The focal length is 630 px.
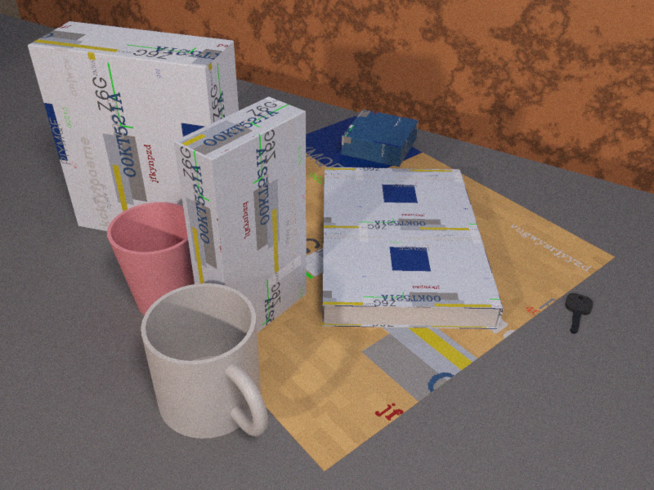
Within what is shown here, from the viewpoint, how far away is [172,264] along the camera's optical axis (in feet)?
1.656

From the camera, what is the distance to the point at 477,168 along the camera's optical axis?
759 millimetres

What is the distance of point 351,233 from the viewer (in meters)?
0.608

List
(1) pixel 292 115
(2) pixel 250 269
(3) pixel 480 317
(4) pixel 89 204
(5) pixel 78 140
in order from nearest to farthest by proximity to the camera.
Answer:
1. (1) pixel 292 115
2. (2) pixel 250 269
3. (3) pixel 480 317
4. (5) pixel 78 140
5. (4) pixel 89 204

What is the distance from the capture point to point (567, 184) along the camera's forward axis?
73.4 cm

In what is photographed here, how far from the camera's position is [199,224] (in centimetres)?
45.3

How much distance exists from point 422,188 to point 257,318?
252 millimetres

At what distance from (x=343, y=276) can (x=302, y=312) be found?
0.049 metres

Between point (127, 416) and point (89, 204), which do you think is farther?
point (89, 204)

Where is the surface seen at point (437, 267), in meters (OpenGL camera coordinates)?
(0.101, -0.021, -0.571)

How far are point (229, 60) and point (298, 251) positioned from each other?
0.178 meters

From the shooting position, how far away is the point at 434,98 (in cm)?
110.5

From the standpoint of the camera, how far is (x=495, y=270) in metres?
0.608

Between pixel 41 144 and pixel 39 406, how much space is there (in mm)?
422

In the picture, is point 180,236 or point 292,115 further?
point 180,236

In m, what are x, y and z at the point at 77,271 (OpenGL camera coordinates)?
(-0.238, -0.025, -0.595)

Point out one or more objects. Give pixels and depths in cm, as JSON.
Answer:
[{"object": "book", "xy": [404, 251], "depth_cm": 58.7}, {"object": "key", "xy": [578, 309], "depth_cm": 56.3}, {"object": "box", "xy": [379, 137], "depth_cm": 75.7}]

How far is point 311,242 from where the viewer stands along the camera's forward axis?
63.7 cm
